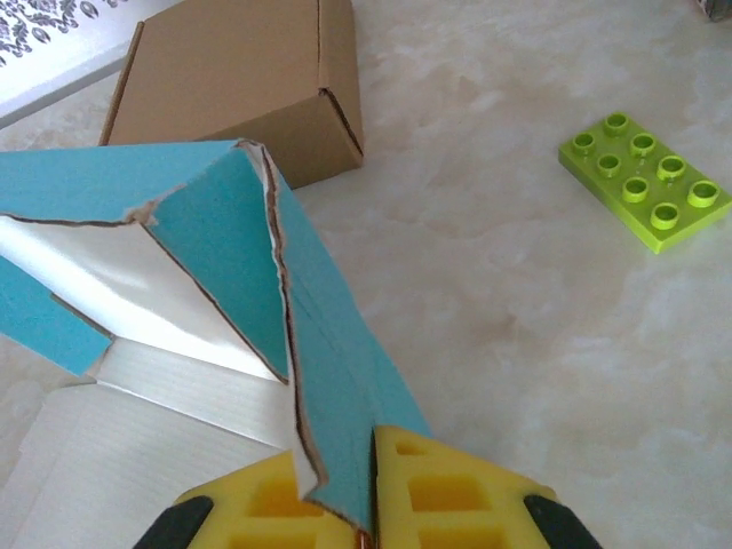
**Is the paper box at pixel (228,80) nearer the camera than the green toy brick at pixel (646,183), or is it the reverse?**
the green toy brick

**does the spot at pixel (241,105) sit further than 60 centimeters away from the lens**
no

